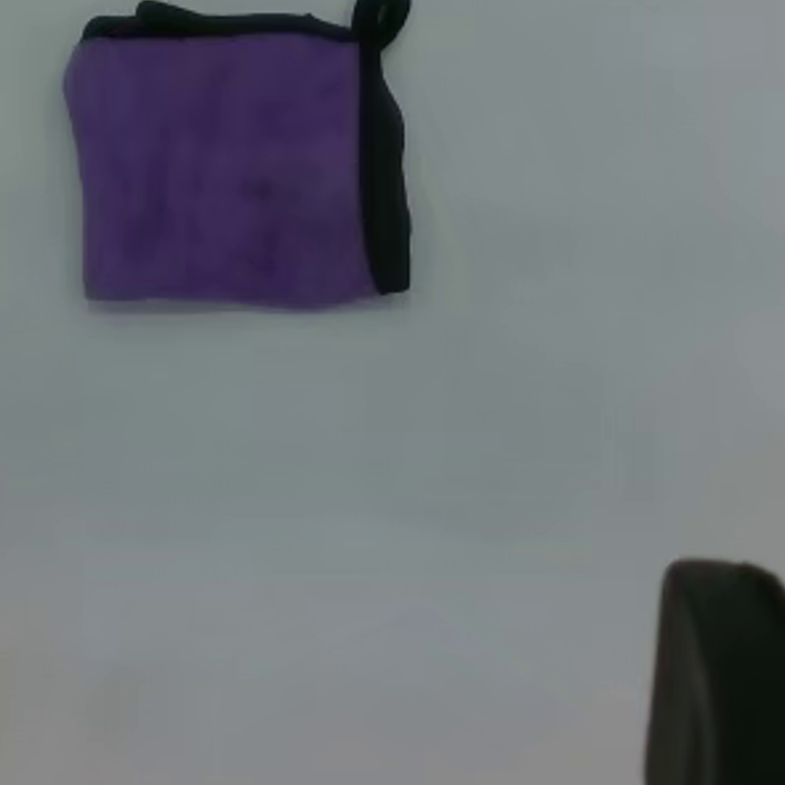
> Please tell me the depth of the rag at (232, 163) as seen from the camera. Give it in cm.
57
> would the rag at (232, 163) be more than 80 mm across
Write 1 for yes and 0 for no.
1
